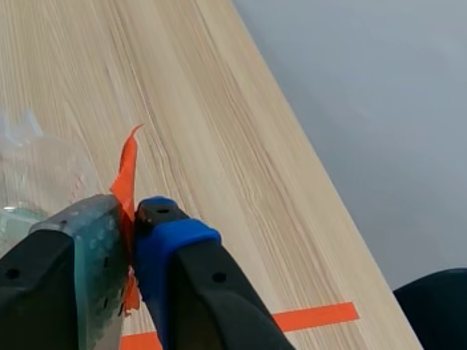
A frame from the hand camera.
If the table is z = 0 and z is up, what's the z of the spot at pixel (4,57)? ~0 mm
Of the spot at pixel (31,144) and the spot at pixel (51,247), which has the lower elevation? the spot at pixel (31,144)
